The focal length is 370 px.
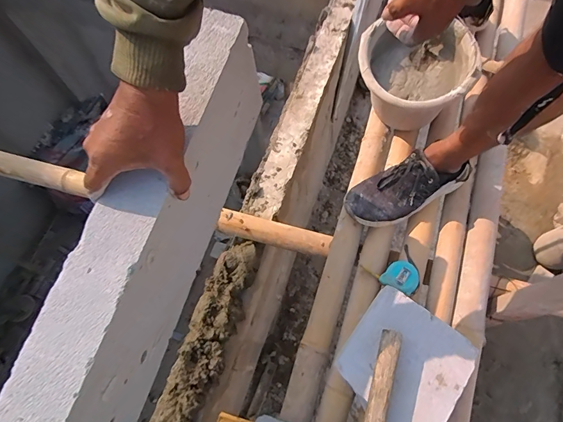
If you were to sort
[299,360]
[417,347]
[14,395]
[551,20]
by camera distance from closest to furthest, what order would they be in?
1. [14,395]
2. [551,20]
3. [417,347]
4. [299,360]

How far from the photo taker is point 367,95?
5.847ft

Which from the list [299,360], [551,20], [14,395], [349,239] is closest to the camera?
[14,395]

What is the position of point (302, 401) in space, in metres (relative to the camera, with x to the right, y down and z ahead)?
(0.040, 0.348, 0.659)

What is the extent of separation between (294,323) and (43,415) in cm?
105.3

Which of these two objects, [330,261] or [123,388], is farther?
[330,261]

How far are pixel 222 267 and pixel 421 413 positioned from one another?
0.50 m

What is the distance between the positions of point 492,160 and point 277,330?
3.061 feet

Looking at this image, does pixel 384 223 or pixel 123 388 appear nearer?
pixel 123 388

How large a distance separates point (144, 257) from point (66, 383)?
14.1 centimetres

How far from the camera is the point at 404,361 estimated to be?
60.1 cm

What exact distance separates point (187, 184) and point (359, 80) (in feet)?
5.10

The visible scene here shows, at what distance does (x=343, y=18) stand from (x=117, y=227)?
1.06 meters

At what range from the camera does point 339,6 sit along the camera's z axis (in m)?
1.22

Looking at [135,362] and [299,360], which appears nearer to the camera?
[135,362]

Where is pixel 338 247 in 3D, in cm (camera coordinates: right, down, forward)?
(12.2, 7.8, 76.4)

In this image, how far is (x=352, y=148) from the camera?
1.67 meters

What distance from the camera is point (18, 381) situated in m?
0.39

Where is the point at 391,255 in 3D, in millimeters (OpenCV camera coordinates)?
(241, 98, 771)

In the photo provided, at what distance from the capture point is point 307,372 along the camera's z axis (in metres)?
0.67

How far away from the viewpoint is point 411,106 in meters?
0.70

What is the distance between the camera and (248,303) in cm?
89.0

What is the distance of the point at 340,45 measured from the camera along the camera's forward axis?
115.3 centimetres
